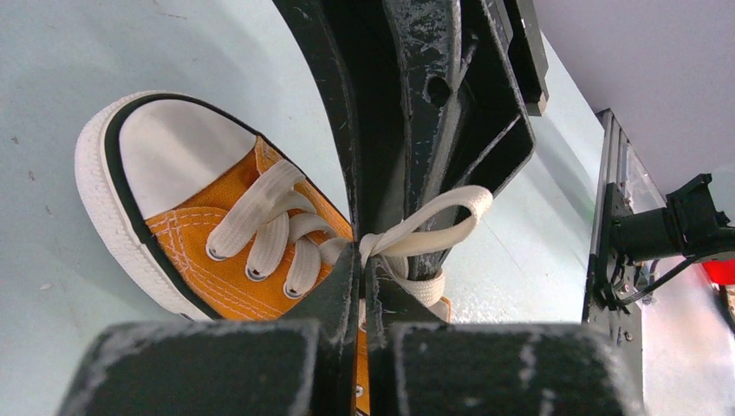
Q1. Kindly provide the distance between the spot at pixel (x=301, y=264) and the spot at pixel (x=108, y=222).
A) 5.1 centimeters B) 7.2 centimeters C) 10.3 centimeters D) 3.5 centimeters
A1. B

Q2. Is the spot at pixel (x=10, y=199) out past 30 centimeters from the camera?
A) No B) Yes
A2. A

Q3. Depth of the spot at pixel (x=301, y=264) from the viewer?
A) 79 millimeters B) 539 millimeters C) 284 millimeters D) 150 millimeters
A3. D

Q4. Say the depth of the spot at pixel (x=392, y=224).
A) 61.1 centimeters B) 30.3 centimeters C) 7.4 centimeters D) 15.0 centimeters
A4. D

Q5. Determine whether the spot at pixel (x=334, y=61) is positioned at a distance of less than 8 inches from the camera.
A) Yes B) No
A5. A

